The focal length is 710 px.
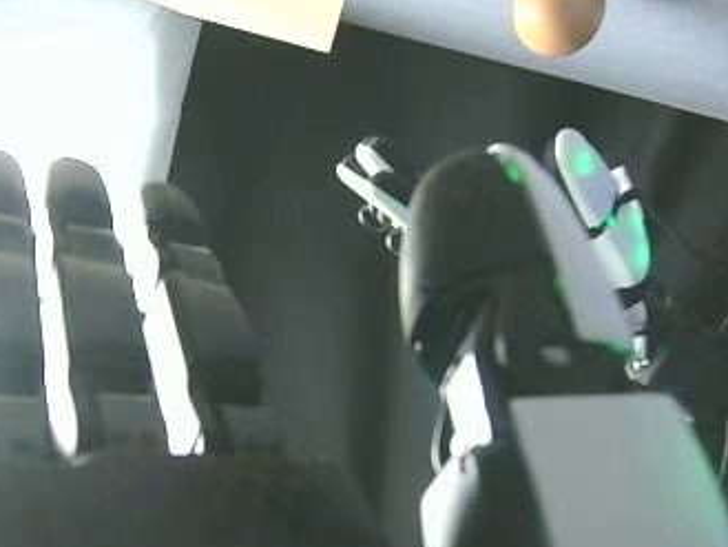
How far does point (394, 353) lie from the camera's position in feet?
2.75

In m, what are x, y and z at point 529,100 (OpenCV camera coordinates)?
(0.184, -0.193, 0.874)

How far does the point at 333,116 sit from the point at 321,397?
13.01 inches

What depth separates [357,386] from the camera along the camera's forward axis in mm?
835

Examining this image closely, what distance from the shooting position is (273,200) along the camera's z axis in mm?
848

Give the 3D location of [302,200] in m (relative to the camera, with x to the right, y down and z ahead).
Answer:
(-0.074, -0.085, 0.851)

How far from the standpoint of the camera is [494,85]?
87.8cm

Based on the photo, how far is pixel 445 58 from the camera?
880 millimetres

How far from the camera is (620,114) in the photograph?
851 mm

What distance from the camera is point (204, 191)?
33.09 inches

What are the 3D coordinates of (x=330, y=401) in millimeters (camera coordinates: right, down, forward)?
(-39, 152, 834)

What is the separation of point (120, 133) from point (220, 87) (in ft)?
0.56

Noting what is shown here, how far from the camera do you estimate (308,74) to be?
862 millimetres

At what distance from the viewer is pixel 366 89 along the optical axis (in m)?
0.87
